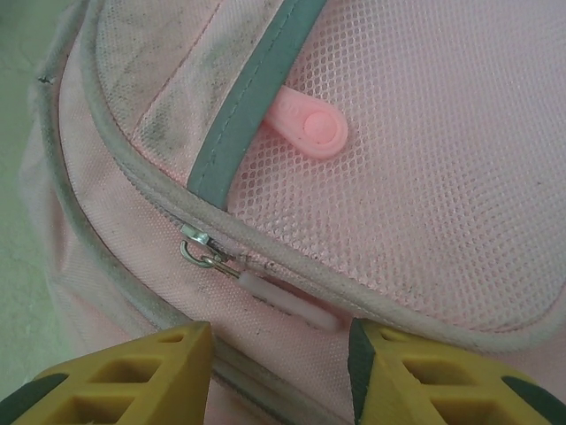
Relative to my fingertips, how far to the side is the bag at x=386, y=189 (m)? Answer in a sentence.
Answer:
The lateral shift required before the jaws line up with the bag is 0.027 meters right.
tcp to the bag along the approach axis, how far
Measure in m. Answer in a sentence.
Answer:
In the gripper's forward direction, the gap from the tips to the bag measures 0.018 meters.
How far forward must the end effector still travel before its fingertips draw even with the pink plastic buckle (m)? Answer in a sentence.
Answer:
Along where the gripper points, the separation between its tips and the pink plastic buckle is 0.021 meters.
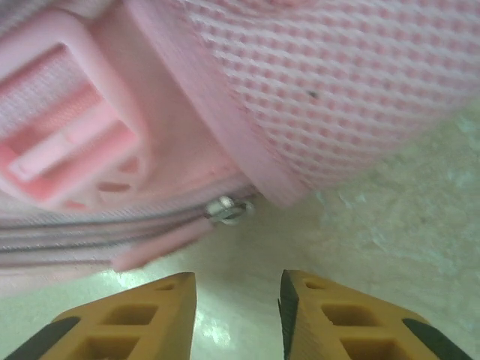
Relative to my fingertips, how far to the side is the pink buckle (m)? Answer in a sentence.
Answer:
The lateral shift required before the jaws line up with the pink buckle is 0.040 meters left.
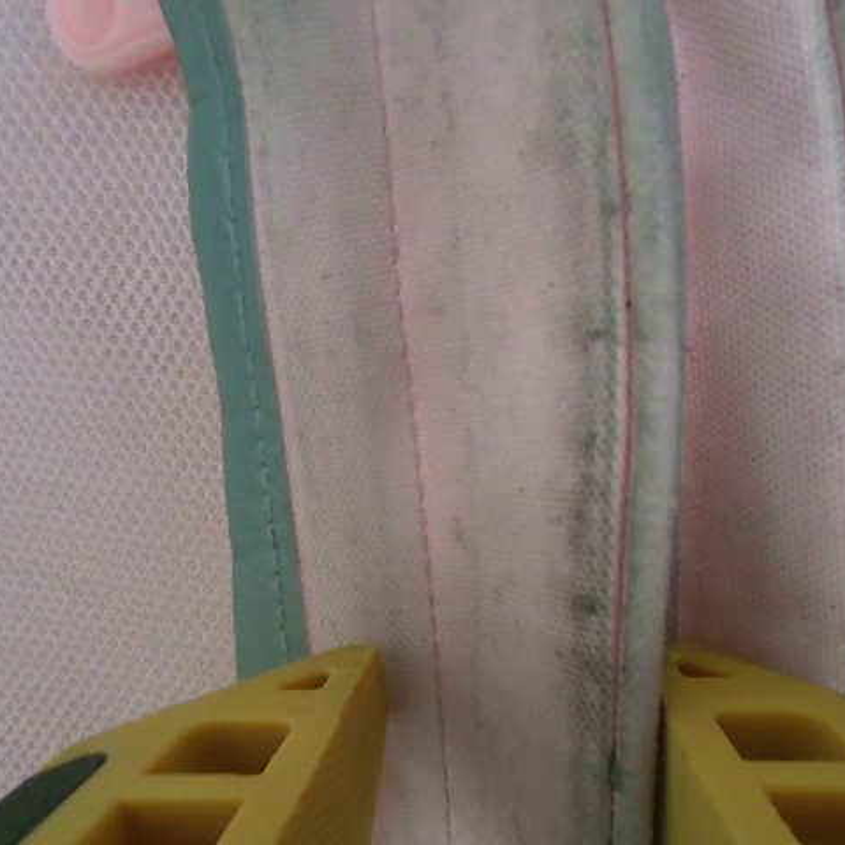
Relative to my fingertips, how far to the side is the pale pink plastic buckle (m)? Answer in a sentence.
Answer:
The lateral shift required before the jaws line up with the pale pink plastic buckle is 0.052 meters left.
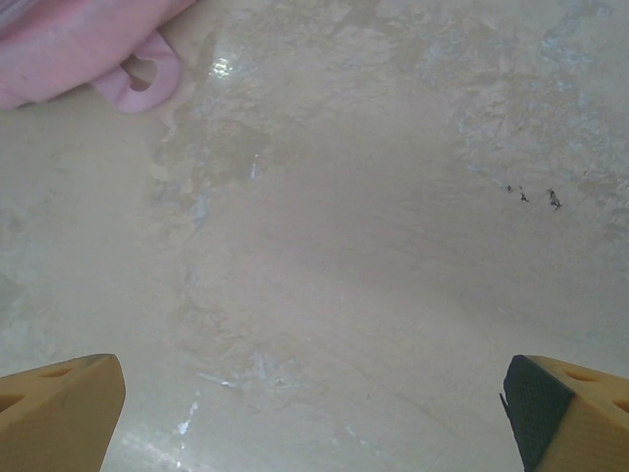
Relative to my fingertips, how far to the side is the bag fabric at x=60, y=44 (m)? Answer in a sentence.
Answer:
The lateral shift required before the jaws line up with the bag fabric is 0.165 meters left.
